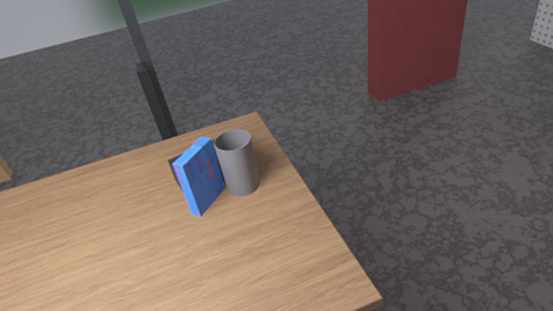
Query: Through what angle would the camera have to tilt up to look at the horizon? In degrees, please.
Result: roughly 37°
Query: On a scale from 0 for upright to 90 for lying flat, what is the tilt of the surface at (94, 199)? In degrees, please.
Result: roughly 90°
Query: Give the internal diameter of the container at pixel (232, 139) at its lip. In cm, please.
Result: roughly 9 centimeters
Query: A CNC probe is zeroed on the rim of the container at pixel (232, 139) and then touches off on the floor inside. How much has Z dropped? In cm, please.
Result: roughly 15 centimeters
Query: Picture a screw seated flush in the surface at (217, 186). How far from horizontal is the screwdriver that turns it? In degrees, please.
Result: roughly 0°
